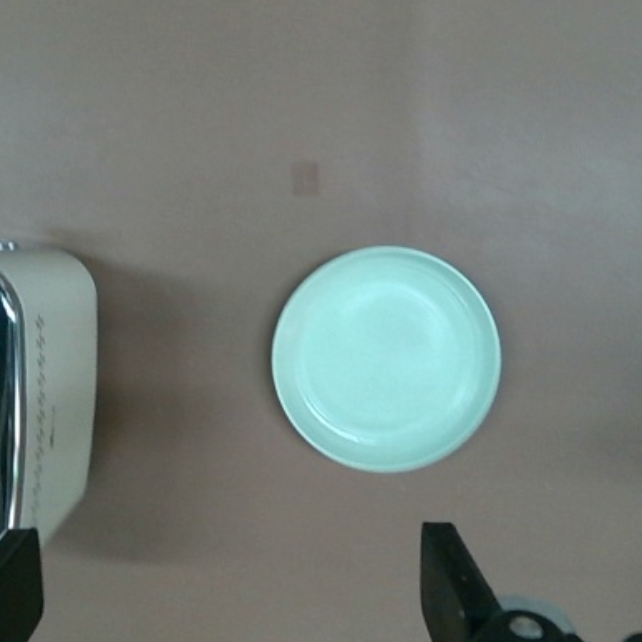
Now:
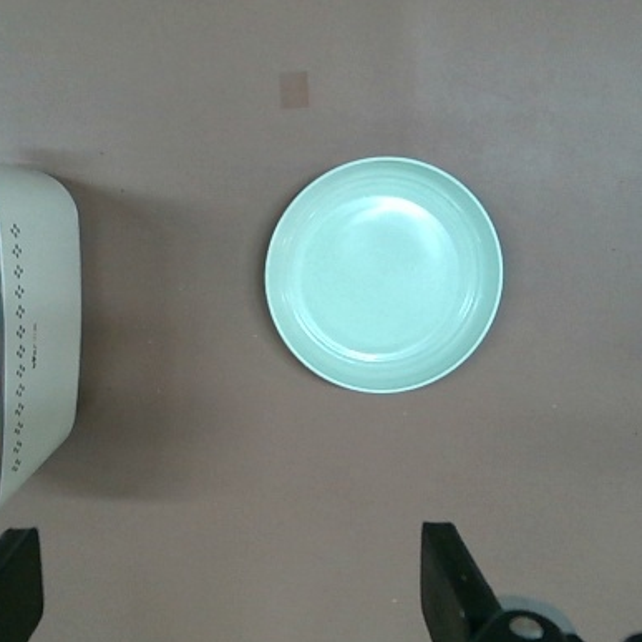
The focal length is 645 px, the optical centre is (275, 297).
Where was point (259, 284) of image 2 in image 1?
[266, 362]
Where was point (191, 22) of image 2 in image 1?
[209, 114]
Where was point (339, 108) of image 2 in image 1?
[347, 197]
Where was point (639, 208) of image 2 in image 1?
[632, 298]
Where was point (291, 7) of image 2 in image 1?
[304, 102]
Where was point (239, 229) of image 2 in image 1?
[249, 309]
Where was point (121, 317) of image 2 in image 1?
[134, 388]
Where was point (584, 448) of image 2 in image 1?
[577, 528]
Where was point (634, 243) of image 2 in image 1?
[627, 331]
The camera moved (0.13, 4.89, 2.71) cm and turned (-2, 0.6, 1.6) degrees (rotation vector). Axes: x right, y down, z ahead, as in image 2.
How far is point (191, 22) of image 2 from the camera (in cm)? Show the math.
Same point in image 1: (209, 114)
Lens distortion: small
With the camera's turn undone = (209, 114) rotated by (2, -0.6, -1.6) degrees = (196, 91)
Disparity in y = 91 − 22 = 69 px
Pixels from centre = 91 − 297 = -206 px
Depth = (focal length × move down − pixels from centre × move ahead) / disparity = (645 × 4.89 − (-206) × 2.71) / 69 = (3154.05 − (-558.26)) / 69 = 3712.31 / 69 = 53.8 cm
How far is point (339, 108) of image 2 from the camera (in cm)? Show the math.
Same point in image 1: (347, 197)
Lens distortion: small
With the camera's turn undone = (347, 197) rotated by (2, -0.6, -1.6) degrees = (337, 172)
Disparity in y = 172 − 108 = 64 px
Pixels from centre = 172 − 297 = -125 px
Depth = (focal length × move down − pixels from centre × move ahead) / disparity = (645 × 4.89 − (-125) × 2.71) / 64 = (3154.05 − (-338.75)) / 64 = 3492.8 / 64 = 54.6 cm
